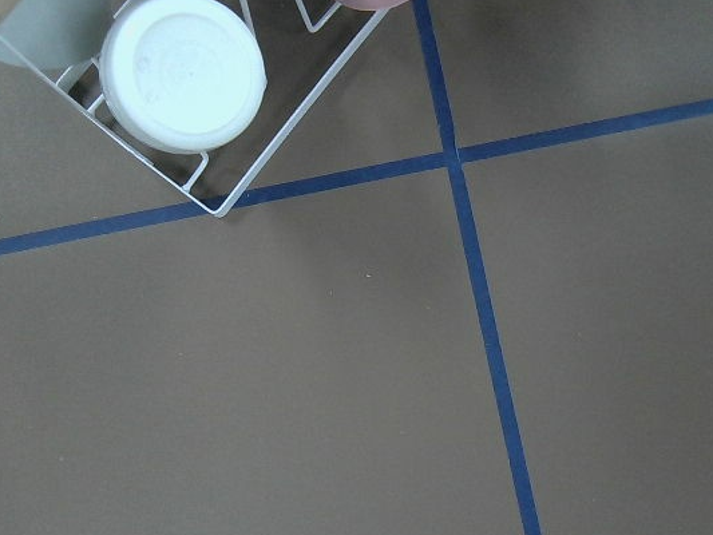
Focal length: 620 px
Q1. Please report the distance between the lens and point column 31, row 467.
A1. 38 centimetres

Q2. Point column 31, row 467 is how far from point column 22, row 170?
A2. 19 centimetres

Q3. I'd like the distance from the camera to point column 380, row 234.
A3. 40 centimetres

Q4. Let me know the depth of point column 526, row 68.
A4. 40 centimetres

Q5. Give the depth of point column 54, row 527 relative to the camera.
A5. 38 centimetres

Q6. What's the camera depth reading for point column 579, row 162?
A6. 40 centimetres

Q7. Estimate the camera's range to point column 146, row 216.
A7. 40 centimetres

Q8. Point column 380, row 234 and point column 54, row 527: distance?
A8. 27 centimetres

